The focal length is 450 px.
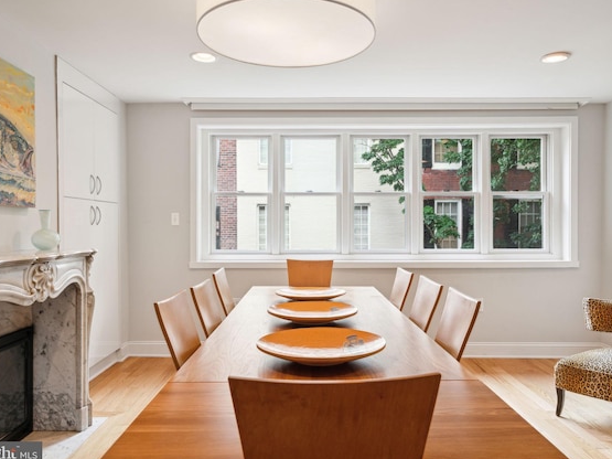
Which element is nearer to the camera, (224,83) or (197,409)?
(197,409)

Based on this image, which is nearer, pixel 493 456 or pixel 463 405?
pixel 493 456

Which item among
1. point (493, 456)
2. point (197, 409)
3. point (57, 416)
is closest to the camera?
point (493, 456)

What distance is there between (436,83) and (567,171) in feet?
5.19

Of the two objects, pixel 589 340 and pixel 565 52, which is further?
pixel 589 340

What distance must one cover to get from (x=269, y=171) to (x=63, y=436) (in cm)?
265

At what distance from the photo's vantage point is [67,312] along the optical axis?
2.62 meters

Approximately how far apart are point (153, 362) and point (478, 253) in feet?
10.2

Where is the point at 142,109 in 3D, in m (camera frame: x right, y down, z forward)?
(-1.46, -1.07, 4.05)

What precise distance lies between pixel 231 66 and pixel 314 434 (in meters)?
2.83

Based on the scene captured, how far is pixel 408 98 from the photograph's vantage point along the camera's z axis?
388cm

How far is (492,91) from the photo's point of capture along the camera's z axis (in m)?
3.64

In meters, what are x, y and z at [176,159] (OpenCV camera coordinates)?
(-1.16, -0.63, 4.06)

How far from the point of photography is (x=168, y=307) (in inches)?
65.3

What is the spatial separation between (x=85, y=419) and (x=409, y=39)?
9.50 ft

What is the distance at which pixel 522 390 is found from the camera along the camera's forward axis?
3.15 metres

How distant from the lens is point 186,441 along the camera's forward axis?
928 mm

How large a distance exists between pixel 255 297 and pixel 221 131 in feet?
6.90

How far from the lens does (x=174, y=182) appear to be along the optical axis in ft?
13.3

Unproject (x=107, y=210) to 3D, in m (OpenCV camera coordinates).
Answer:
(-1.61, -0.16, 3.69)

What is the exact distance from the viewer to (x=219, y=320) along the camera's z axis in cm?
236

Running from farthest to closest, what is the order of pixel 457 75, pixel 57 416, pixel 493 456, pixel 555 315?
pixel 555 315 → pixel 457 75 → pixel 57 416 → pixel 493 456

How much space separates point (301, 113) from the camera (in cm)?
402
